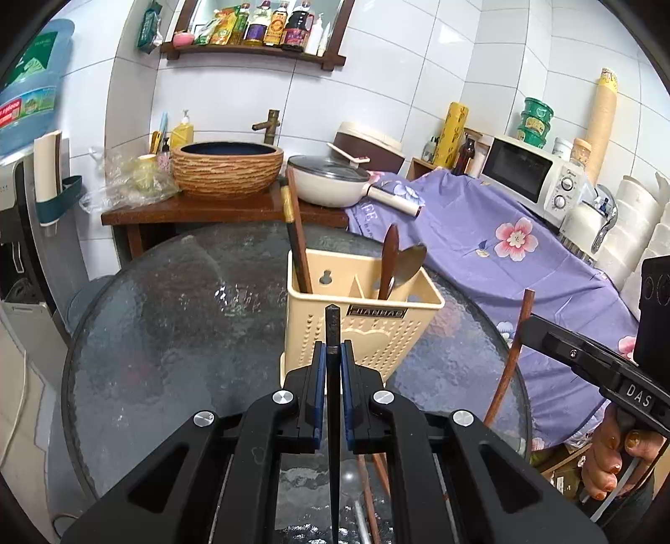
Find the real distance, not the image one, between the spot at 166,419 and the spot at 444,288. 58.7cm.
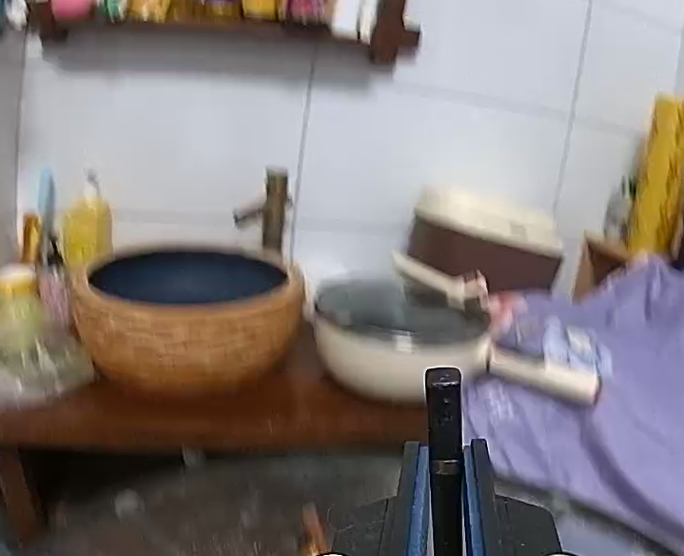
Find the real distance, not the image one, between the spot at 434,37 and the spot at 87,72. 70.0cm.
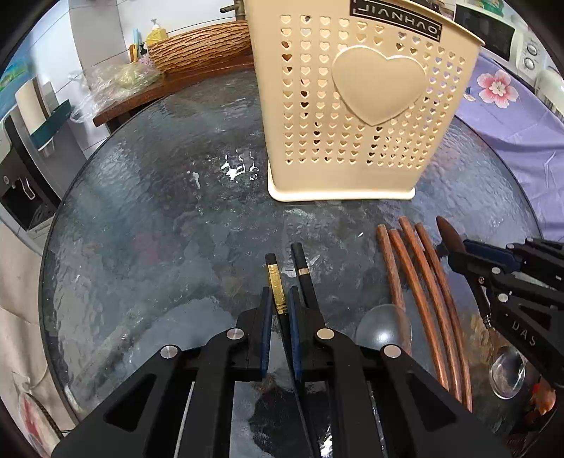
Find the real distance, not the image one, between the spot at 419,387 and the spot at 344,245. 11.2cm.
